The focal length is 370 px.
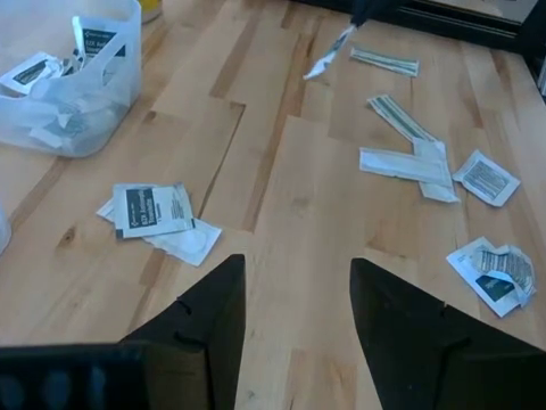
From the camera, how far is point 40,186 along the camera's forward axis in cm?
28.4

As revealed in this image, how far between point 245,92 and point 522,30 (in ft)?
1.479

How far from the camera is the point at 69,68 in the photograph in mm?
338

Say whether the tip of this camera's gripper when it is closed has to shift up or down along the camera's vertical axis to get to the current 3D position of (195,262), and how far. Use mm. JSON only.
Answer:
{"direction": "down", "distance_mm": 21}

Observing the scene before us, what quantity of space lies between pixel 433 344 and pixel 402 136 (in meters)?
0.357

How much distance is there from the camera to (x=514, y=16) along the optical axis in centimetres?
59.9

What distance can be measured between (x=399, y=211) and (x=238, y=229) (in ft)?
0.468

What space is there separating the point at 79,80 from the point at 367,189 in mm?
246

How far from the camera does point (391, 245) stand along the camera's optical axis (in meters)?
0.297

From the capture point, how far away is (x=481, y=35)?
552mm

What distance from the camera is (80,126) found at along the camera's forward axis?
0.999ft

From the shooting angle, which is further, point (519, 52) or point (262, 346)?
point (519, 52)

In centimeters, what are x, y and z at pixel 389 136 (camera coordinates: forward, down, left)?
(38.6, -7.2, -12.2)

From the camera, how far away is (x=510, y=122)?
43.6 cm

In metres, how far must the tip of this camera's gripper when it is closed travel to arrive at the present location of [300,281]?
0.160

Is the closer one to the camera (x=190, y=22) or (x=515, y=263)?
(x=515, y=263)

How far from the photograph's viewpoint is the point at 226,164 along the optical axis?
1.074 feet

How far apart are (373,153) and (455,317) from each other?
309 millimetres

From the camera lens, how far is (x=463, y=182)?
0.355 m

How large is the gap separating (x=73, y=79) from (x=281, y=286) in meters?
0.204

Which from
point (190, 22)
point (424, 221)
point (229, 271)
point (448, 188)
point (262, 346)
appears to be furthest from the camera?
point (190, 22)

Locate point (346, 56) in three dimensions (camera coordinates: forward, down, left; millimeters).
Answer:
(479, -193, -95)

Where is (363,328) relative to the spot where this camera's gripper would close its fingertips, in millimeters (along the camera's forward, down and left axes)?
(-15, 12, -14)

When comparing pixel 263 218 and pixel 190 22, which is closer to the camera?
pixel 263 218

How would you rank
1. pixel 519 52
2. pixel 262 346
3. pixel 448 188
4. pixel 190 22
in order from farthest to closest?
pixel 519 52 > pixel 190 22 > pixel 448 188 > pixel 262 346

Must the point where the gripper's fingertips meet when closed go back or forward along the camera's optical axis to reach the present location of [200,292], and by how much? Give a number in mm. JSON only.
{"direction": "back", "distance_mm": 29}

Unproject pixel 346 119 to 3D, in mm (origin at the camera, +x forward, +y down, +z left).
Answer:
(395, -92, -78)
